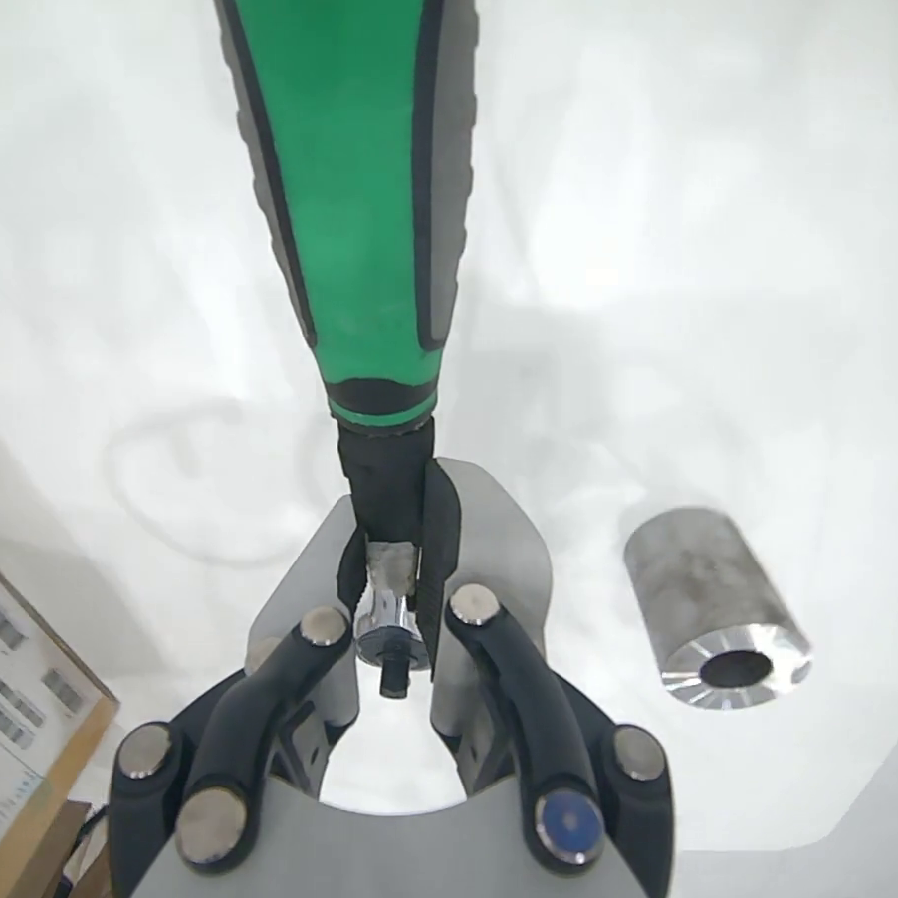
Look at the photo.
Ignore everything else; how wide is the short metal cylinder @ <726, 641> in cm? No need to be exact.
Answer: 4
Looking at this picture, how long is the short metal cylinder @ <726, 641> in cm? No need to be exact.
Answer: 6
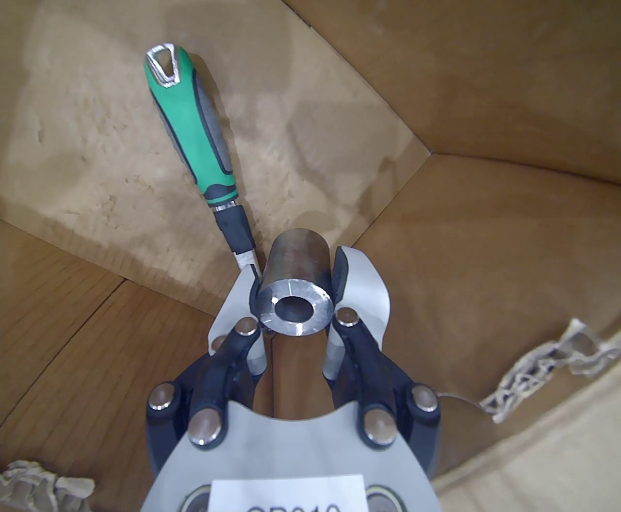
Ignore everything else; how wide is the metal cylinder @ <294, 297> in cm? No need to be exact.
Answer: 3
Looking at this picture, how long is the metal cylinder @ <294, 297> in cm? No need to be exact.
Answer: 5
